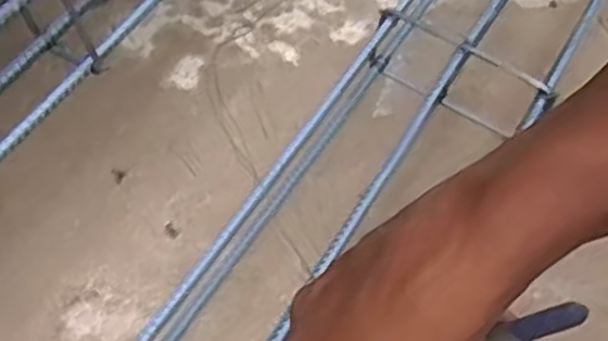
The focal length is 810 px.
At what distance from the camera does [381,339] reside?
257 mm

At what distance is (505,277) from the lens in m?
0.236

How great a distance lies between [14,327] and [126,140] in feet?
0.607

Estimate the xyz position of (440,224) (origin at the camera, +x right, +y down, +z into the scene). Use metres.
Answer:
(0.041, 0.016, 0.248)

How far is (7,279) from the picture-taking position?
0.636 meters

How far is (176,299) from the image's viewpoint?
0.491 meters

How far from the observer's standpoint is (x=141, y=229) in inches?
26.27

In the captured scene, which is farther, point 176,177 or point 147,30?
point 147,30

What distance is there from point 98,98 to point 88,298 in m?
0.198

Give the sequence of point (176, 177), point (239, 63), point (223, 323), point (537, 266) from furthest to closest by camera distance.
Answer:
point (239, 63)
point (176, 177)
point (223, 323)
point (537, 266)

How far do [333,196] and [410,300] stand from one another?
1.471 ft

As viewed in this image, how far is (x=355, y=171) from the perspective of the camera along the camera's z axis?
2.332 feet

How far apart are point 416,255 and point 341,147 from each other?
47.5cm

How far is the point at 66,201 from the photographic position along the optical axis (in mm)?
677

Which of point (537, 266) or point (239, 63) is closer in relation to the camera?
point (537, 266)

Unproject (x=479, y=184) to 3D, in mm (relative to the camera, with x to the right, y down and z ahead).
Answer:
(53, 4, 245)

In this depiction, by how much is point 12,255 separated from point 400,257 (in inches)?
18.60

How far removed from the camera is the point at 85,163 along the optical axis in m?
0.699

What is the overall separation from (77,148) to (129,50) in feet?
0.394

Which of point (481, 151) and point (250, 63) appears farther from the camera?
point (250, 63)

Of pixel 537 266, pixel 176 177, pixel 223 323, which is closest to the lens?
pixel 537 266

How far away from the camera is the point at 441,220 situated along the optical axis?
24.8cm

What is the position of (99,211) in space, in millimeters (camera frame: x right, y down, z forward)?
(-170, 33, 674)
